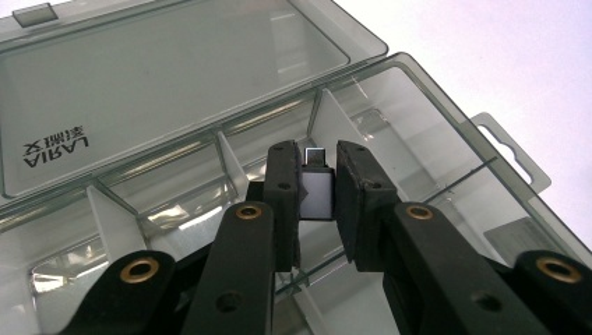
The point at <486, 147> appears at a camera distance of 0.13 metres.
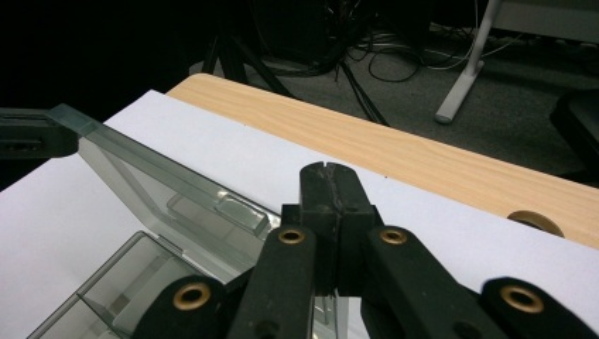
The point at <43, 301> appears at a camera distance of 0.28 metres.
